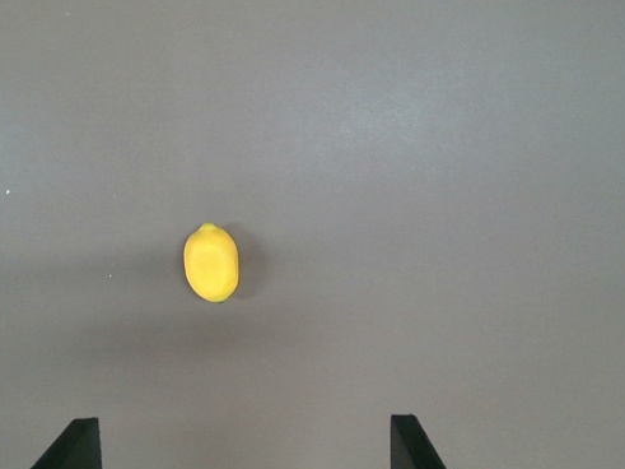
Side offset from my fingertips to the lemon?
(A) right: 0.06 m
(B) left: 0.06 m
(B)
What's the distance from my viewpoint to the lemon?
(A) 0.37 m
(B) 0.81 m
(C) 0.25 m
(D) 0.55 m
(D)
